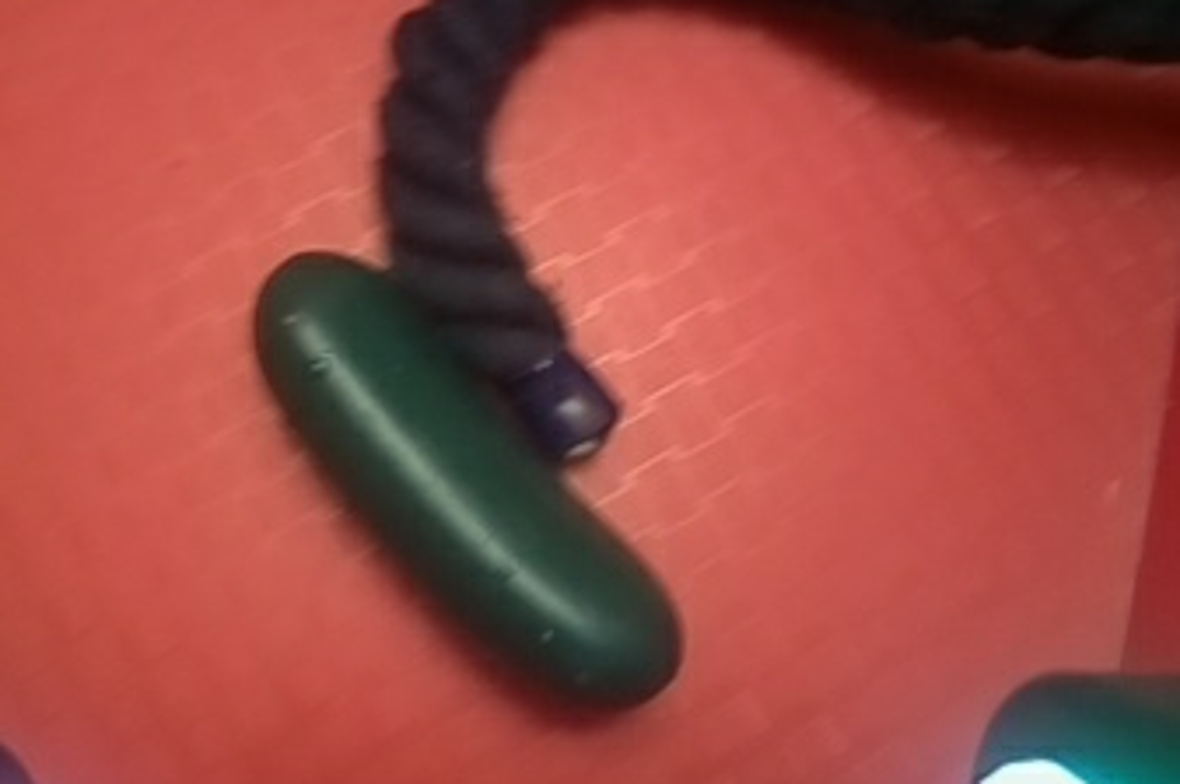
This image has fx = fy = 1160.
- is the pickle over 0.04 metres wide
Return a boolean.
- False
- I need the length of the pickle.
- 0.074 metres.
